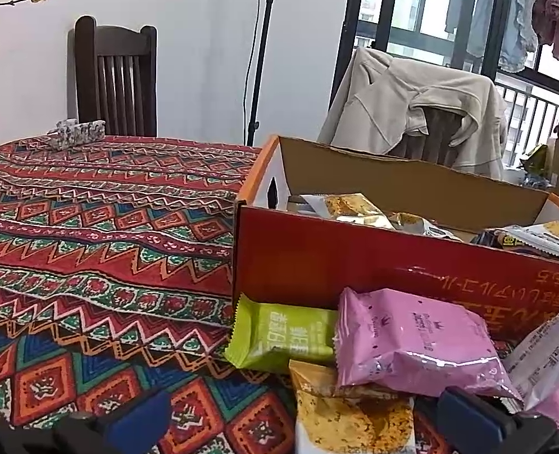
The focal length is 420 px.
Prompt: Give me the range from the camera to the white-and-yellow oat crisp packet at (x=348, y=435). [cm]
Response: About 15.5 cm from the camera.

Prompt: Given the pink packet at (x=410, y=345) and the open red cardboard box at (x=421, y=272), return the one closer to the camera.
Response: Going with the pink packet.

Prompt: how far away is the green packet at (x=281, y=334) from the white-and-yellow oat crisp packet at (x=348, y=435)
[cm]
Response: It comes to 6.4 cm.

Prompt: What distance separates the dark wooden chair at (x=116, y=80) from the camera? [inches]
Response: I'd estimate 35.7 in.

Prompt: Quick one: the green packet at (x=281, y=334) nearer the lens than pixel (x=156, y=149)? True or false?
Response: True

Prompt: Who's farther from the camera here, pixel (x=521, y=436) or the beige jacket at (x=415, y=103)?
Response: Farther: the beige jacket at (x=415, y=103)

